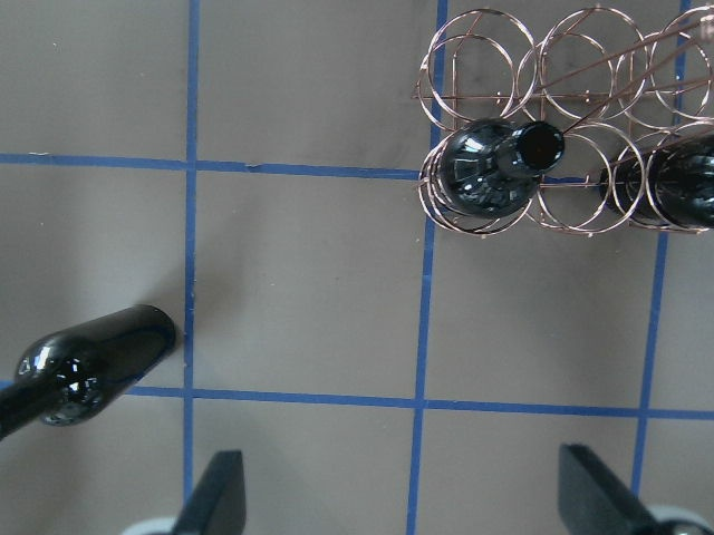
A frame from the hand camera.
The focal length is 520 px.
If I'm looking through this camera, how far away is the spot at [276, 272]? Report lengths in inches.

Around 20.9 in.

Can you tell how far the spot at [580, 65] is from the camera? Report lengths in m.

Around 0.507 m.

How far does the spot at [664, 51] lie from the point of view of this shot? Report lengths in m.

Around 0.505 m.

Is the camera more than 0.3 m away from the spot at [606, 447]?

Yes.

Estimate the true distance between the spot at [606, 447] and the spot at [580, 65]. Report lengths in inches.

Around 15.6 in.

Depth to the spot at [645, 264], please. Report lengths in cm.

Around 52.7 cm.

